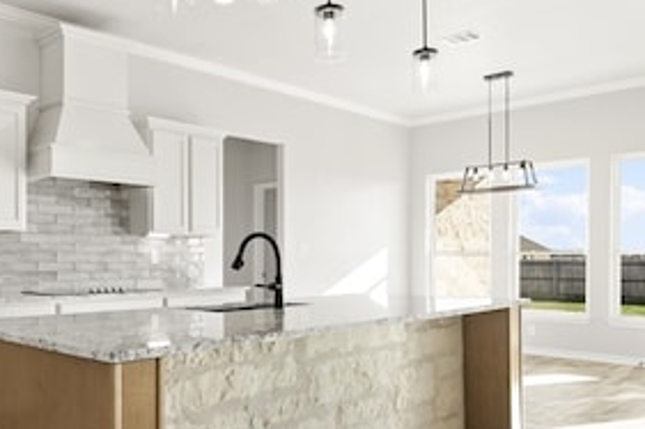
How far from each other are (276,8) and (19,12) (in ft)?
5.89

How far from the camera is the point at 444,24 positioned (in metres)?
5.33

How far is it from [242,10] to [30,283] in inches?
96.7

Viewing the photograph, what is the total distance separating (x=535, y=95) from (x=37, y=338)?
677 cm

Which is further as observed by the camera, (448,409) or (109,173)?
(109,173)

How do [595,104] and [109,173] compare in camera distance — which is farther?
[595,104]

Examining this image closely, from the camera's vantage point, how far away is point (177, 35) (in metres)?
5.33

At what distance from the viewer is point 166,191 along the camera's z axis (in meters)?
5.20

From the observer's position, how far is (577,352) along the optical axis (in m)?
7.37

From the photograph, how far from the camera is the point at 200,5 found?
15.7 ft

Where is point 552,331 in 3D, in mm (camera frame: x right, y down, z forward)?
(2439, 1297, 7546)

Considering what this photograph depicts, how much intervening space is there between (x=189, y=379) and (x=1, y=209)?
2601mm

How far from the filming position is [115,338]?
1.81 m

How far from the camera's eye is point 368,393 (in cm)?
307

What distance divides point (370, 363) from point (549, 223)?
5.14 metres

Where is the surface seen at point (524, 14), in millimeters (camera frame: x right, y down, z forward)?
(1437, -1436, 5277)

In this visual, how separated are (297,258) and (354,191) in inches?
49.2

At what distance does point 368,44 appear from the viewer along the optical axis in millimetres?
5734

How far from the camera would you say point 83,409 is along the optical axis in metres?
1.73

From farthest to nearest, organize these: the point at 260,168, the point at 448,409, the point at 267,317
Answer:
the point at 260,168
the point at 448,409
the point at 267,317

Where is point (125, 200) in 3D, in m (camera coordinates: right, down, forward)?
(-1.58, -0.10, 5.21)

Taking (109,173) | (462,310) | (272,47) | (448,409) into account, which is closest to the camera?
(462,310)

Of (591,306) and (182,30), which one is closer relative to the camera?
(182,30)
